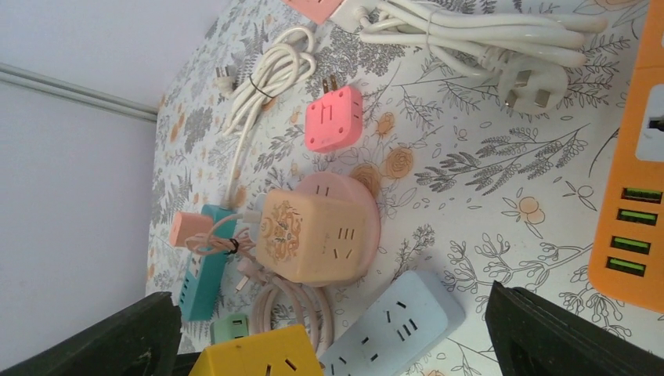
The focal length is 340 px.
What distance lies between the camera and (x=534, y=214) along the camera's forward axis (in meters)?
0.199

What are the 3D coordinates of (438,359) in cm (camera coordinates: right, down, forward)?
(7.1, 11.5, 22.8)

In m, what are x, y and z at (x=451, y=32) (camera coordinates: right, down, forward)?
(0.077, -0.103, 0.217)

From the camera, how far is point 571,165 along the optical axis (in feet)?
0.621

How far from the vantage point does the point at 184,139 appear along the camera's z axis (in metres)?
0.658

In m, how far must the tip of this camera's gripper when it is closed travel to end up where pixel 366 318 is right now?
0.159

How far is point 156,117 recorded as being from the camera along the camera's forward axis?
0.823 meters

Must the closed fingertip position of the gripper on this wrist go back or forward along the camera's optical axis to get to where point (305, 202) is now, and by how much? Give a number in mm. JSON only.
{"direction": "forward", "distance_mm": 121}

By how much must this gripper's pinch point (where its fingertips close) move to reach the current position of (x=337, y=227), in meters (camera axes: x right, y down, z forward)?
(0.001, -0.009, 0.133)

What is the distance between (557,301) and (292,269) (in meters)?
0.154

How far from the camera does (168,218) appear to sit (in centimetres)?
65.1

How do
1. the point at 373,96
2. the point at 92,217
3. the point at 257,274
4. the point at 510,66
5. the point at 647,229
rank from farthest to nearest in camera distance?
the point at 92,217 → the point at 257,274 → the point at 373,96 → the point at 510,66 → the point at 647,229

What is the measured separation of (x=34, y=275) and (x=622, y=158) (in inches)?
33.38

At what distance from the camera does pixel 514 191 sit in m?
0.209

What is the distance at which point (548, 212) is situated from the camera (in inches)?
7.62

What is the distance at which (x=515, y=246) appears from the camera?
8.02 inches

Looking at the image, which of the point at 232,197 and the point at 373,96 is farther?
the point at 232,197

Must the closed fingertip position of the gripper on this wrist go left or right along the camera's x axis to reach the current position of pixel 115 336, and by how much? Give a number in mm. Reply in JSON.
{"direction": "left", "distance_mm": 48}

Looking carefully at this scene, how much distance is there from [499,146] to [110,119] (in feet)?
2.893

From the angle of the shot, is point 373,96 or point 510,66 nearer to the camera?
point 510,66

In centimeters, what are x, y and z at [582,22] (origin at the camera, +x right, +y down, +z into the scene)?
(12.6, -8.5, 16.8)

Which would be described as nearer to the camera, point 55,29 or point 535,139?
point 535,139

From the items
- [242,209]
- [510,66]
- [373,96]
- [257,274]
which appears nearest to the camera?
[510,66]

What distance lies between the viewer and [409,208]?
0.263 metres

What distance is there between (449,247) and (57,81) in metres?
0.886

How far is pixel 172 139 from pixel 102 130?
21.4cm

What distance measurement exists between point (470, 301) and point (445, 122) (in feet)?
0.418
